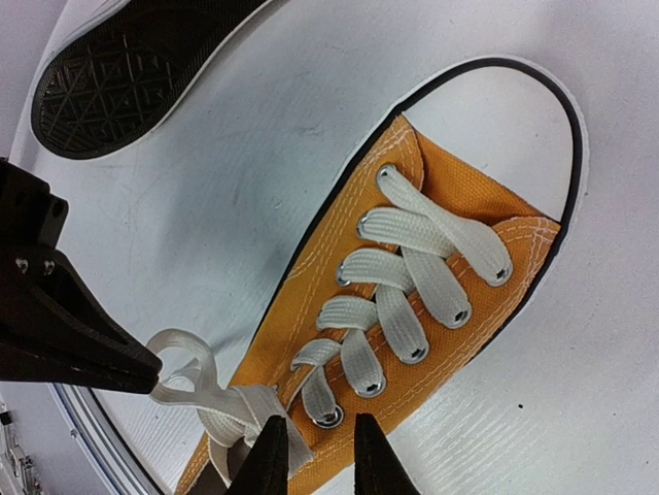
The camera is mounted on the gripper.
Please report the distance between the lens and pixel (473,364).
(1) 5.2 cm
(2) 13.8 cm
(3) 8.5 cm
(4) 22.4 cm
2
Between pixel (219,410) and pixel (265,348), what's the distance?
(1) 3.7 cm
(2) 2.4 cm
1
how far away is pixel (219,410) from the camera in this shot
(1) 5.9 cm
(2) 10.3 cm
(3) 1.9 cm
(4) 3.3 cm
2
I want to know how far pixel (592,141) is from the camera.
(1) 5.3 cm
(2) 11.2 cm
2
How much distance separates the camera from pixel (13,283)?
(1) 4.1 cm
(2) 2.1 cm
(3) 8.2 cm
3
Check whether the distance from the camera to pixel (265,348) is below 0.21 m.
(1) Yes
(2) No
1
